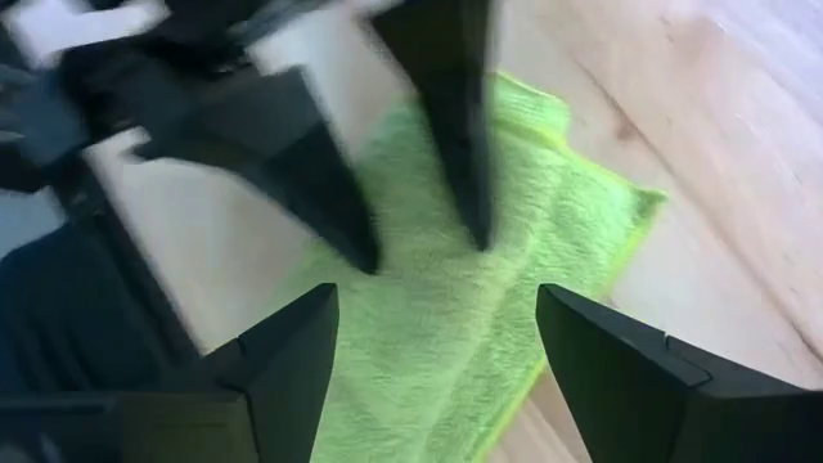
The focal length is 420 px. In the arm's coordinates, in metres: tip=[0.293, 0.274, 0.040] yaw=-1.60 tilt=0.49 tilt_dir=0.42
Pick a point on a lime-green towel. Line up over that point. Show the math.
Lime-green towel: pixel (477, 322)
Going straight down, the gripper lands at: (469, 291)
Gap right in the image ≈ 0.003 m
Gap up in the image ≈ -0.011 m
Image right, in the arm's axes = (cos(yaw), sin(yaw)) = (cos(-1.60), sin(-1.60)) = (-0.029, -1.000)
Image up, in the arm's axes = (-sin(yaw), cos(yaw)) = (1.000, -0.029)
Move = gap right * image right + gap up * image up = 0.003 * (-0.029, -1.000) + (-0.011) * (1.000, -0.029) = (-0.011, -0.003) m
Goal = tip + move = (0.293, 0.274) + (-0.011, -0.003) = (0.282, 0.271) m
Length of the move = sqrt((-0.011)^2 + (-0.003)^2) = 0.011 m
Lined up before the move (within 0.02 m)? 0.011 < 0.02, so yes
